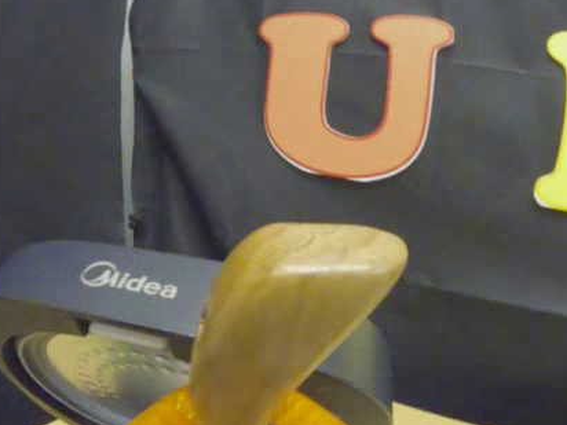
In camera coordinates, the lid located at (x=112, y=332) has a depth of 5.3 in.
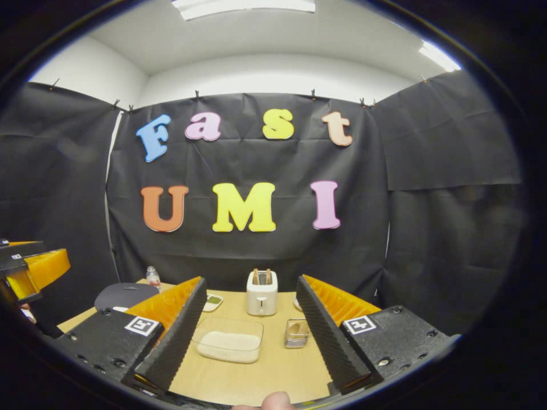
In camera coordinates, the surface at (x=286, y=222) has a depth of 40.5 in.
